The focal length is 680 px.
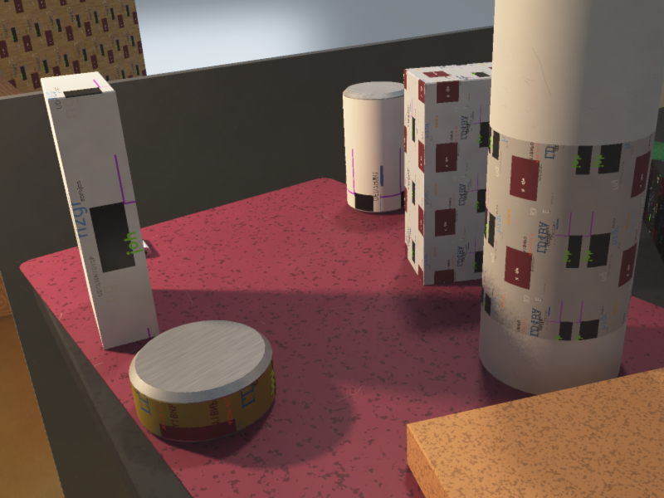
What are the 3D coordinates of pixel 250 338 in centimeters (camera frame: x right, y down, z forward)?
(-5.0, 5.5, 41.8)

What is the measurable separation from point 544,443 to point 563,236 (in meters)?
0.108

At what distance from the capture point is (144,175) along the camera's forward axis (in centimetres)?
92.6

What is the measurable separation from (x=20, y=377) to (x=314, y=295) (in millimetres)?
1610

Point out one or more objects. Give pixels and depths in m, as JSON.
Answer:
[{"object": "box", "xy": [102, 205], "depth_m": 0.442}, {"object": "can", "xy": [374, 147], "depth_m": 0.654}]

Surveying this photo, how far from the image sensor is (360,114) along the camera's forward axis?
2.116 feet

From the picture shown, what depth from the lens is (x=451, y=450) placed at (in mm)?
330

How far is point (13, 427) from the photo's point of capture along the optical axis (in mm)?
1674

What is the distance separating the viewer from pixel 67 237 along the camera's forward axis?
2.945 ft

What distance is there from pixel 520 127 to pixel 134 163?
2.193ft

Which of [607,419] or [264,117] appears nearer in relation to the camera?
[607,419]

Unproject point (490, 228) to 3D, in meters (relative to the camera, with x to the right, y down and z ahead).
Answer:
(0.093, -0.012, 0.400)

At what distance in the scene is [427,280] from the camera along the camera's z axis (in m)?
0.541

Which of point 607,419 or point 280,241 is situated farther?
point 280,241

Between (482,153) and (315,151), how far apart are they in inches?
22.74

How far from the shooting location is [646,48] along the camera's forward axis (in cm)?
32.6

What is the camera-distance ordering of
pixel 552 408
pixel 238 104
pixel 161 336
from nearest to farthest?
pixel 552 408 → pixel 161 336 → pixel 238 104

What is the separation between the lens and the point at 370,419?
396mm
